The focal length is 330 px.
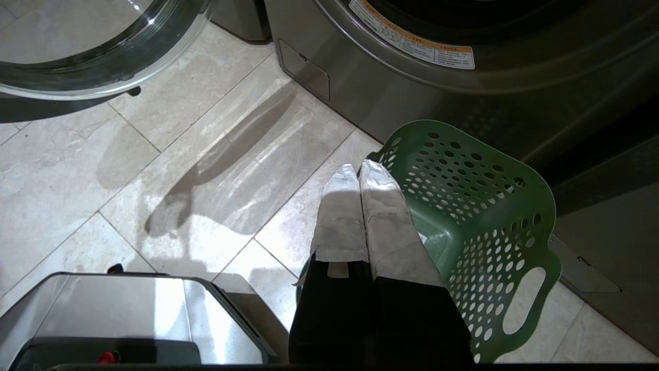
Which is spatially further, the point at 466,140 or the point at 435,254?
the point at 435,254

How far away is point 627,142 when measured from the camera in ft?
1.397

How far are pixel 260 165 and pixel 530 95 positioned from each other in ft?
1.963

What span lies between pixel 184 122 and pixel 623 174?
2.981 feet

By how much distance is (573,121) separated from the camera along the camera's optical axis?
17.34 inches

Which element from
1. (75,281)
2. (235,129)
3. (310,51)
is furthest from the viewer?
(235,129)

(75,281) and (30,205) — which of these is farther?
(30,205)

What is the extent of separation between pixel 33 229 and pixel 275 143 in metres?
0.613

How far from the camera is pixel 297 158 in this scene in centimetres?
84.0

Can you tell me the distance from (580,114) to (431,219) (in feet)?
1.306

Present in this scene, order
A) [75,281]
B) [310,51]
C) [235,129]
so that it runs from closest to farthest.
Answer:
[75,281] → [310,51] → [235,129]

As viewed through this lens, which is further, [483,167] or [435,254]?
[435,254]

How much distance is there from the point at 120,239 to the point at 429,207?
729mm

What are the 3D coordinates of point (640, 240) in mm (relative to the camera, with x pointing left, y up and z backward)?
(-457, -81, -480)

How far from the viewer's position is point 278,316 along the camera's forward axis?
72.1 cm

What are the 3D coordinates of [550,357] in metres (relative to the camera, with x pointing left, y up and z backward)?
(-0.464, -0.364, -0.687)

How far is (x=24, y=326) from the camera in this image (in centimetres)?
48.2

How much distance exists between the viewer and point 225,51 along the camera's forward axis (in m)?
0.945

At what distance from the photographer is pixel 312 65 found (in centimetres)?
77.3

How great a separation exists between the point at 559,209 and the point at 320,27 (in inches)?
21.59

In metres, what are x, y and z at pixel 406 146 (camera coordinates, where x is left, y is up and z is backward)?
(-0.131, 0.068, -0.567)

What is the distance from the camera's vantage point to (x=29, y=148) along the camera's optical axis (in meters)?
0.848

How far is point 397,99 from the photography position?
2.096 feet
